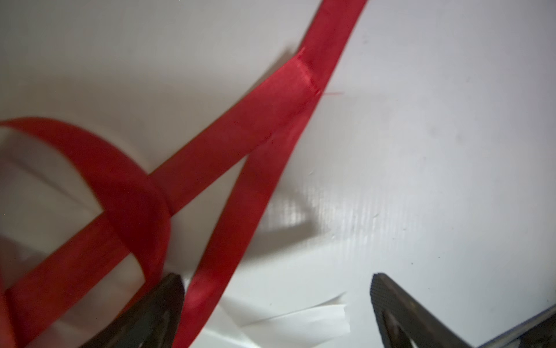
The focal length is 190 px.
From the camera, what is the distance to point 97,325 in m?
0.088

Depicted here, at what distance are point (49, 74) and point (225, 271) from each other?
0.336 ft

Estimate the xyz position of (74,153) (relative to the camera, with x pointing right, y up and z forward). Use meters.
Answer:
(-0.075, 0.007, 0.072)

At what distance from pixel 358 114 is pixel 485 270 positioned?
8.39 inches

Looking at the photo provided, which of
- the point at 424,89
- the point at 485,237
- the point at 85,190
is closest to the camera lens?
the point at 85,190

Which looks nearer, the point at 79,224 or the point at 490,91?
the point at 79,224

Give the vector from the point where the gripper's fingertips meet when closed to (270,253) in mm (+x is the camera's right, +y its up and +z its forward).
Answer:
(-4, 8, 15)

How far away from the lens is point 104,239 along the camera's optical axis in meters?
0.081

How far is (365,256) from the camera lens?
13.4cm

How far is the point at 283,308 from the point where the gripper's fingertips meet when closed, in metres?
0.042

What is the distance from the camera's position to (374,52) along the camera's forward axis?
99 mm

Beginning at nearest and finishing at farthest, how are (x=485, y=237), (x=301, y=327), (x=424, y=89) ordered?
(x=424, y=89) → (x=301, y=327) → (x=485, y=237)

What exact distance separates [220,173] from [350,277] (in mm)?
111

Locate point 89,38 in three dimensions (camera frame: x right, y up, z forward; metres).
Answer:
(-0.066, 0.044, 0.068)

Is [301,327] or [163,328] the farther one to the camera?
[301,327]

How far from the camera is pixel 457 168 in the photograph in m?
0.139

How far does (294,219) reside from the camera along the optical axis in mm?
110

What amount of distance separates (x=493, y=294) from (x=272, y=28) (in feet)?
1.040

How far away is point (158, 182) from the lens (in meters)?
0.083

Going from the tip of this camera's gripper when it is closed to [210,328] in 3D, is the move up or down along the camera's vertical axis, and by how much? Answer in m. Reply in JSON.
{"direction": "down", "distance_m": 0.032}

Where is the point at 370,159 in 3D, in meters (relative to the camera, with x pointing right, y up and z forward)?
(0.055, 0.008, 0.114)

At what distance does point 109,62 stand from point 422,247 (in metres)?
0.211

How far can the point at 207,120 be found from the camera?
0.278 feet

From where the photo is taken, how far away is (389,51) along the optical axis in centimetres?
10.1

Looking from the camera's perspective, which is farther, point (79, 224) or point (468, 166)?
point (468, 166)

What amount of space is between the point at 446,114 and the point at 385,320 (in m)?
0.119

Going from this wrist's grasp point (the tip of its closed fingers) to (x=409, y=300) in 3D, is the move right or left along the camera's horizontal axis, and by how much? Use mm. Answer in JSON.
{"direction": "right", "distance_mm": 50}
